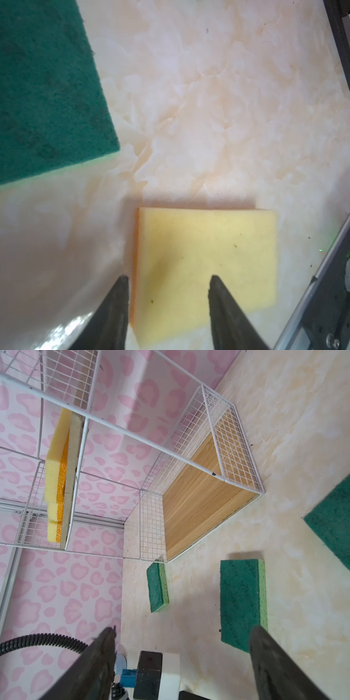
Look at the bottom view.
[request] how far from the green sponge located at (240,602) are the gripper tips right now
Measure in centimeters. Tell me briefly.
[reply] I estimate 20.6 cm.
